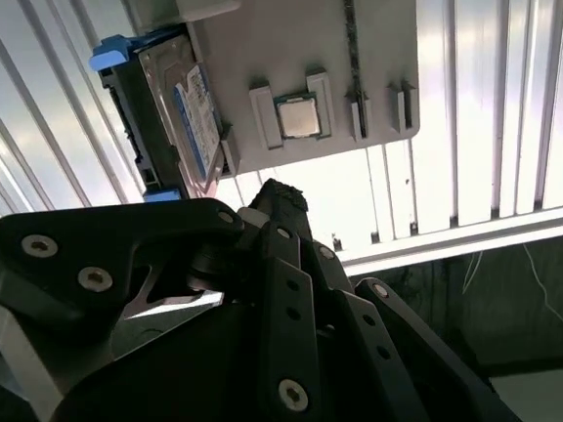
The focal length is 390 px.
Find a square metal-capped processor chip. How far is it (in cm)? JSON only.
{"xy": [297, 111], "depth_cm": 32.6}
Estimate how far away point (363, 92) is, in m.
0.308
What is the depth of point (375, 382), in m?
0.077
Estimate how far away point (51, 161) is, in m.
0.374
